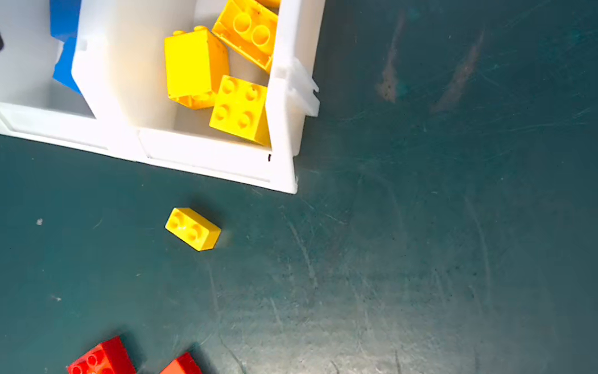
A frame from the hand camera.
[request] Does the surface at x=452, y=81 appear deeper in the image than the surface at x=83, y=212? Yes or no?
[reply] no
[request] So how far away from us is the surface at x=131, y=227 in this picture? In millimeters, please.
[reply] about 309 mm
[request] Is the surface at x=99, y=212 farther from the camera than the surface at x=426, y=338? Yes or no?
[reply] yes
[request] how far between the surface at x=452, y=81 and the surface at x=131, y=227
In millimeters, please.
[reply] about 258 mm
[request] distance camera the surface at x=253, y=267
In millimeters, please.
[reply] about 279 mm
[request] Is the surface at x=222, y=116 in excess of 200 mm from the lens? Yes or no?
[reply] yes
